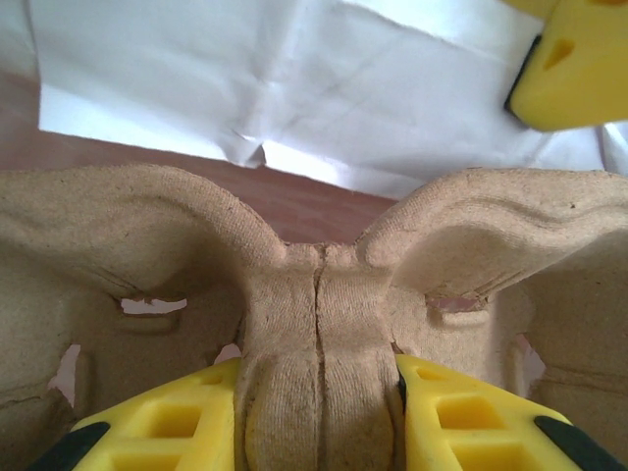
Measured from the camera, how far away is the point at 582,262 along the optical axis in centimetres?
10.4

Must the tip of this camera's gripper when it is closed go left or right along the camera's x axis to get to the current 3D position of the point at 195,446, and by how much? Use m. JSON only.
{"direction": "left", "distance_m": 0.019}

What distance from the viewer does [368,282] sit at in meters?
0.079

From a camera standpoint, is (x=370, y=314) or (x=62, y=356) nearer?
(x=370, y=314)

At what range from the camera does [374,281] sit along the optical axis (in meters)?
0.080

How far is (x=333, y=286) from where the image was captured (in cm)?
7.8

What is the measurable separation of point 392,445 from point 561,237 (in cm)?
5.8

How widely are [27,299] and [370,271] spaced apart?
83 millimetres

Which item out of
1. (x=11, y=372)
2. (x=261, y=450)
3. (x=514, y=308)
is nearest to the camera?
(x=261, y=450)

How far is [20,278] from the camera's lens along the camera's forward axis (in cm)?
9.0

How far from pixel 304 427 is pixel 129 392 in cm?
5.8

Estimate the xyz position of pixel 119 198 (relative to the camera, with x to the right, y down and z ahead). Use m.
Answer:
(-0.039, -0.007, 0.076)

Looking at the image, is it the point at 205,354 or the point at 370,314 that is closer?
the point at 370,314

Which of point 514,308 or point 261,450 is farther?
point 514,308

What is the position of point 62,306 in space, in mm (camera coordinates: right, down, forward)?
(-66, 19, 100)

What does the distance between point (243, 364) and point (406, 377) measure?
0.109 feet

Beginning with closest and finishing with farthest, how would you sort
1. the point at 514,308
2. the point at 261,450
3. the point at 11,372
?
the point at 261,450
the point at 11,372
the point at 514,308

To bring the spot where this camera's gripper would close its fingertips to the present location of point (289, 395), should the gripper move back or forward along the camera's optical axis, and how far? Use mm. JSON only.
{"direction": "back", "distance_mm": 25}

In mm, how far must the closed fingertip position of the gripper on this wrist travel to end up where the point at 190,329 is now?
37

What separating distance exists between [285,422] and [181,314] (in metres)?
0.049

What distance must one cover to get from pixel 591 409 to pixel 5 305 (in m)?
0.157

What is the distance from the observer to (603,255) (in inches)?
3.89

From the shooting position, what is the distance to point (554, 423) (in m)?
0.061

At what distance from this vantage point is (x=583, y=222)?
8.6cm

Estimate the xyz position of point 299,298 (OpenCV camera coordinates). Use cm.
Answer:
(-0.3, 1.3, 7.8)

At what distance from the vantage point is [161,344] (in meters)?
0.102

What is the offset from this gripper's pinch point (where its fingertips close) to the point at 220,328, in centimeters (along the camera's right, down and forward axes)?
(-2.7, -1.0, 1.1)
